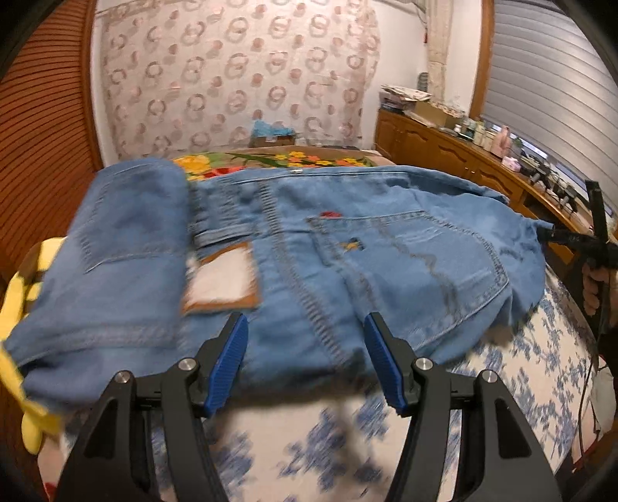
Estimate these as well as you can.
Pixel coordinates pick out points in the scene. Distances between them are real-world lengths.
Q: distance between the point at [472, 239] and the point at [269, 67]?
187.2cm
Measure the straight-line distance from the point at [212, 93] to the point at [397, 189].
175.6cm
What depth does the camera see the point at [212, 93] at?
135.0cm
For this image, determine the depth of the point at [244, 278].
15.1cm
